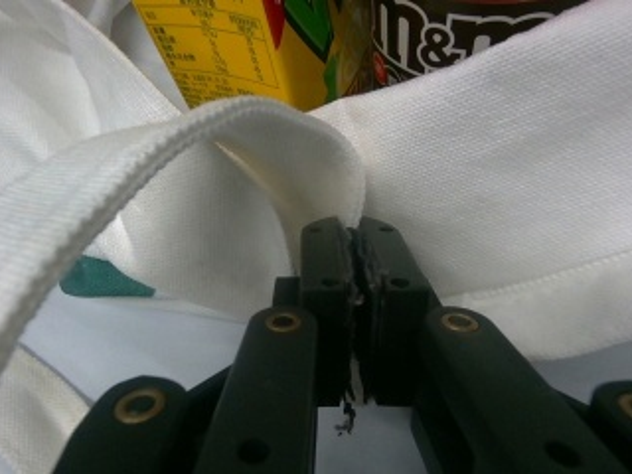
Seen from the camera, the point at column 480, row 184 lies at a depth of 0.111 m.
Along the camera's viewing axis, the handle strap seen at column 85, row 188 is 0.052 m out.
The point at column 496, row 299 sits 0.120 m from the camera.
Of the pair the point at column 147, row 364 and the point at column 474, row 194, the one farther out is the point at column 147, row 364.
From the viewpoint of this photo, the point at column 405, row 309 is 0.077 m away.
